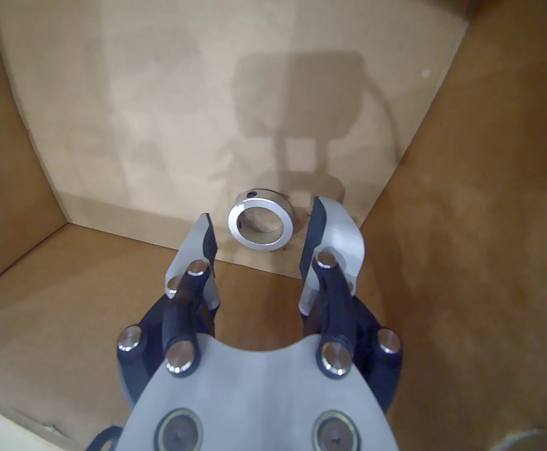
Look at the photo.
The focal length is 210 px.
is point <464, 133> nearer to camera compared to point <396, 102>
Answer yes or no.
Yes
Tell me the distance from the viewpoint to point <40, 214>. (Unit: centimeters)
Somewhere near 18.7 centimeters.
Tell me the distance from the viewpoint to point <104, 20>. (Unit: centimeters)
I'd say 10.5 centimeters.
